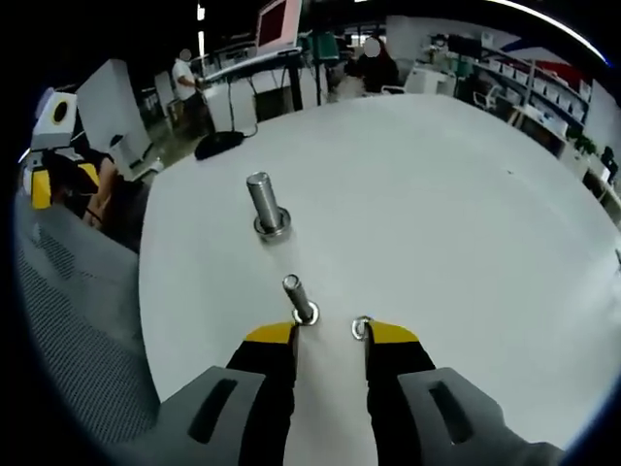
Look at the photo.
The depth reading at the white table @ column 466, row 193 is 225 millimetres.
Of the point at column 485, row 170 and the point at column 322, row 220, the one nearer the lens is the point at column 322, row 220.
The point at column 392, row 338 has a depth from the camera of 80 millimetres.
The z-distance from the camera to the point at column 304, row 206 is 226 millimetres.
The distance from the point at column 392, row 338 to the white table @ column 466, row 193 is 239 millimetres.
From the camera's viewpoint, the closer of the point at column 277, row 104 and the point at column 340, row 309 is the point at column 340, row 309.
